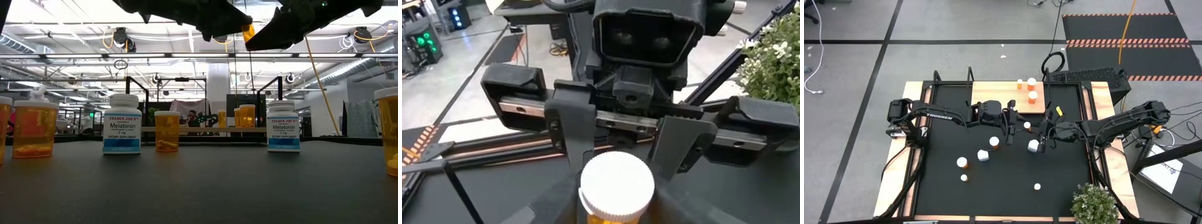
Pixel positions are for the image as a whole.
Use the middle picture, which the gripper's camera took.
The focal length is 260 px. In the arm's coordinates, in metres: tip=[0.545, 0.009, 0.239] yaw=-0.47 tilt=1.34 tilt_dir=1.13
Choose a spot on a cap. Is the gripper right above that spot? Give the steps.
Cap: pixel (617, 184)
Where the gripper would land: (609, 189)
Error right in the image ≈ 0.003 m
Error up in the image ≈ -0.013 m
Image right, in the arm's axes = (cos(yaw), sin(yaw)) = (cos(-0.47), sin(-0.47)) = (0.892, -0.453)
Image up, in the arm's axes = (-sin(yaw), cos(yaw)) = (0.453, 0.892)
Move = error right · image right + error up · image up = 0.003 · (0.892, -0.453) + (-0.013) · (0.453, 0.892) = (-0.003, -0.013) m
Target = tip + move = (0.545, 0.009) + (-0.003, -0.013) = (0.542, -0.004) m
Distance to move = √((-0.003)² + (-0.013)²) = 0.013 m
Lined up (within 0.02 m)? 0.013 < 0.02, so yes
